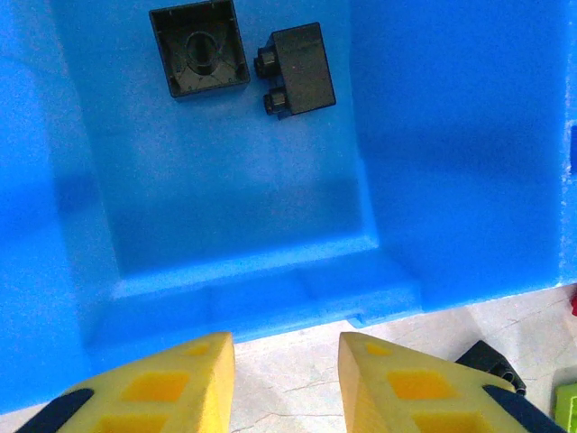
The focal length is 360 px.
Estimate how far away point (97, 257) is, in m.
0.154
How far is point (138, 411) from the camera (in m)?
0.057
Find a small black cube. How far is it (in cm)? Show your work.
Pixel: (196, 35)
Opposite edges: (160, 56), (240, 38)
Apparent size = sqrt((240 - 160)**2 + (56 - 38)**2) = 82 px
Real size ~ 3.2 cm
Distance from the camera = focal length * real size / apparent size = 360 * 3.2 / 82 = 14.0 cm
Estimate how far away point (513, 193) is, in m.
0.091
